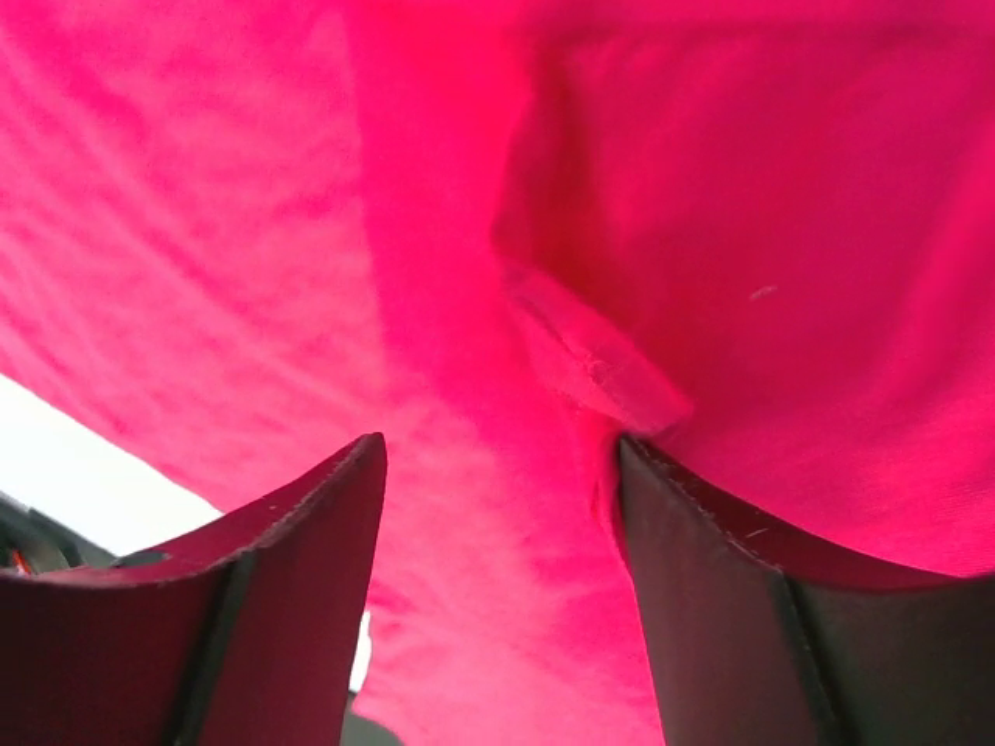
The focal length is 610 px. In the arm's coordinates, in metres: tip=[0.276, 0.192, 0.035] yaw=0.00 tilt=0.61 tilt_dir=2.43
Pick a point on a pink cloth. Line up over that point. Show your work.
Pink cloth: pixel (495, 233)
Going straight down, the gripper lands at: (533, 409)
Error right in the picture ≈ -0.009 m
Error up in the picture ≈ 0.048 m
Picture right, in the arm's axes = (cos(yaw), sin(yaw)) = (cos(0.00), sin(0.00)) = (1.000, 0.000)
Picture up, in the arm's axes = (-sin(yaw), cos(yaw)) = (0.000, 1.000)
Move = error right · picture right + error up · picture up = -0.009 · (1.000, 0.000) + 0.048 · (0.000, 1.000) = (-0.009, 0.048) m
New position = tip + move = (0.276, 0.192) + (-0.009, 0.048) = (0.267, 0.240) m
Length of the move = √((-0.009)² + 0.048²) = 0.049 m
Lined up before the move (within 0.02 m)? 0.049 ≥ 0.02, so no
